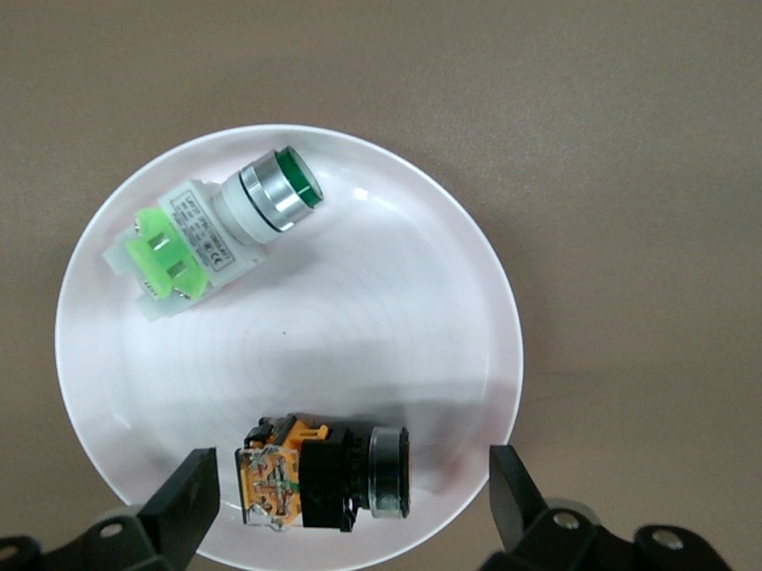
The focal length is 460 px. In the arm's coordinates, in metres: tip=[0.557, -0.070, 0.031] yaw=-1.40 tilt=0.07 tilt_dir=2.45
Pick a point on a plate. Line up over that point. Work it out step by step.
Plate: at (376, 314)
Spot straight below the gripper: (362, 409)
Gap right in the image ≈ 0.006 m
Gap up in the image ≈ 0.044 m
Image right, in the arm's axes = (cos(yaw), sin(yaw)) = (cos(-1.40), sin(-1.40)) = (0.170, -0.985)
Image up, in the arm's axes = (-sin(yaw), cos(yaw)) = (0.985, 0.170)
Move = gap right × image right + gap up × image up = 0.006 × (0.170, -0.985) + 0.044 × (0.985, 0.170) = (0.044, 0.002) m
Goal = tip + move = (0.557, -0.070) + (0.044, 0.002) = (0.601, -0.068) m
Length of the move = √(0.044² + 0.002²) = 0.044 m
Lined up before the move (within 0.02 m)? 0.044 ≥ 0.02, so no
